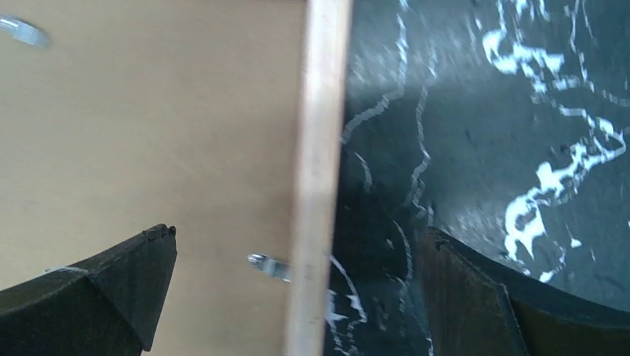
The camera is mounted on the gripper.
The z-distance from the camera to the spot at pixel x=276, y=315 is 0.199 m.
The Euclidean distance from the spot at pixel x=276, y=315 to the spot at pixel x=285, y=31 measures 0.126 m.
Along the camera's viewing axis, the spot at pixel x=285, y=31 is 0.178 m out.
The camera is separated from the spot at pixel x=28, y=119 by 0.199 m.
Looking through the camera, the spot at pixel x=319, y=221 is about 0.190 m away.
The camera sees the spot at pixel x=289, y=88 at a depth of 0.181 m.
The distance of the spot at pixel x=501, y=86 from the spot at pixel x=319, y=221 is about 0.093 m.
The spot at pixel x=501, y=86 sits 0.173 m from the camera.
